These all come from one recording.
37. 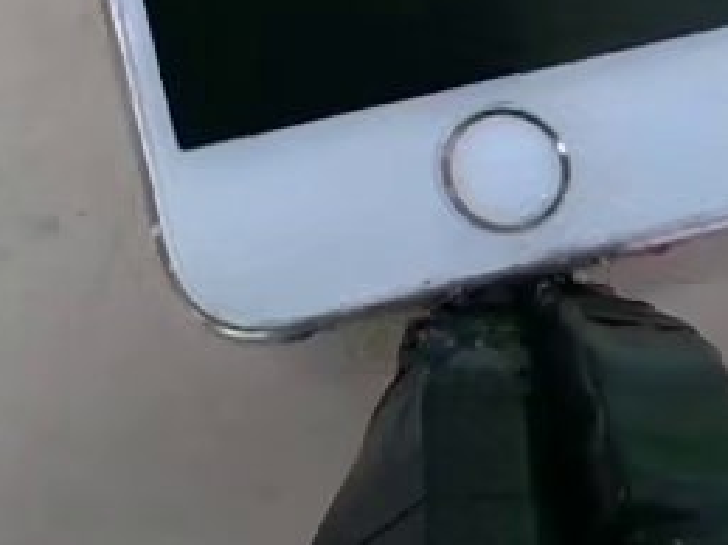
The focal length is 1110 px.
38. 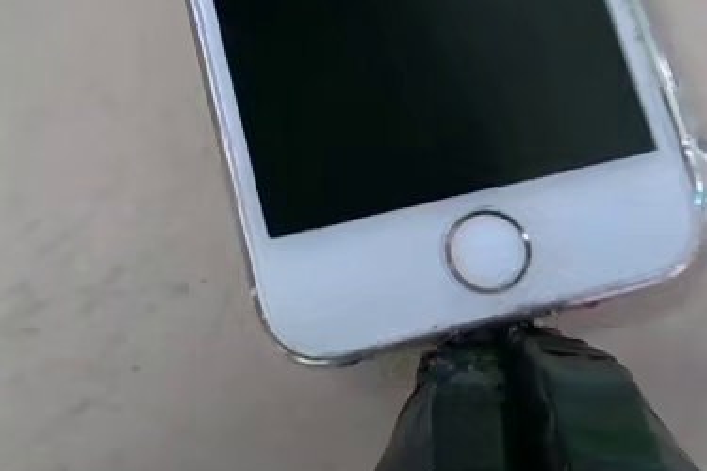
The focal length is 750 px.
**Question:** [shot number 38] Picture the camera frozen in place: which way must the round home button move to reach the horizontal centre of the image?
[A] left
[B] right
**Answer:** A

